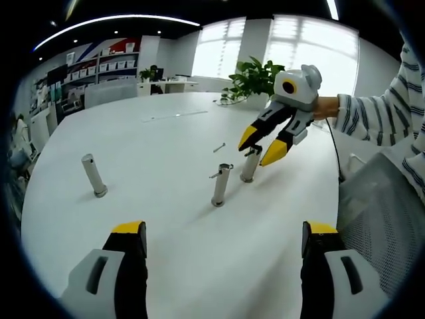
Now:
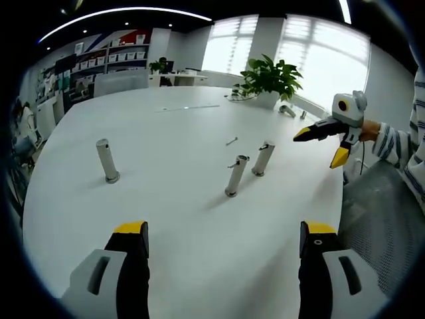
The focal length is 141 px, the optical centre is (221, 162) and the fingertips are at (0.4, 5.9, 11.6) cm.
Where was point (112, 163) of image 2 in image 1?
[99, 177]
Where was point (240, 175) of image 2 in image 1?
[224, 184]
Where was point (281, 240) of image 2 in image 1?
[274, 247]
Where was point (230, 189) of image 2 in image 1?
[216, 198]
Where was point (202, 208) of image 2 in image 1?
[189, 219]
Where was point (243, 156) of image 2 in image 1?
[225, 164]
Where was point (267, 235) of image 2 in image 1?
[257, 244]
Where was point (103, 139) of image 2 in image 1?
[89, 154]
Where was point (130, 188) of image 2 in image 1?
[117, 201]
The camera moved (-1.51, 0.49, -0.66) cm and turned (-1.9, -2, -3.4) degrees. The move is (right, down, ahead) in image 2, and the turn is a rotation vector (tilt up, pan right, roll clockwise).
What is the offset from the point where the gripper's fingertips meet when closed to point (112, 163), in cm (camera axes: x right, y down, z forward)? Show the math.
Match in image 1: (99, 177)
Lens distortion: too large to triangulate
Depth ≈ 16.0 cm
Right of the camera ≈ -15.8 cm
Down from the camera ≈ 0.0 cm
Offset = (right, down, depth) - fingertips = (-15.8, 0.0, 16.0) - (0.4, 5.9, 11.6) = (-16.2, -5.9, 4.4) cm
Between the fingers? no
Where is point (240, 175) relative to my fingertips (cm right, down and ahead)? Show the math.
Match in image 1: (224, 184)
Lens distortion: small
Without the rotation = (224, 184) rotated by (1.9, 2, 3.4) degrees = (228, 180)
Disparity in x = 228 - 240 = -12 px
Pixels from centre = 228 - 221 = 7 px
Depth = (focal length · move right - pixels from centre · move ahead) / disparity = (141 · (-1.51) - 7 · (-0.66)) / (-12) = (-212.91 - (-4.62)) / (-12) = -208.29 / (-12) = 17.4 cm
Right of the camera = (x - centre x) · depth / focal length = (240 - 221) · 17.4 / 141 = 2.3 cm
Down from the camera = (y - centre y) · depth / focal length = (175 - 162) · 17.4 / 141 = 1.6 cm
Offset = (right, down, depth) - fingertips = (2.3, 1.6, 17.4) - (0.4, 5.9, 11.6) = (1.9, -4.3, 5.8) cm
Between the fingers? no
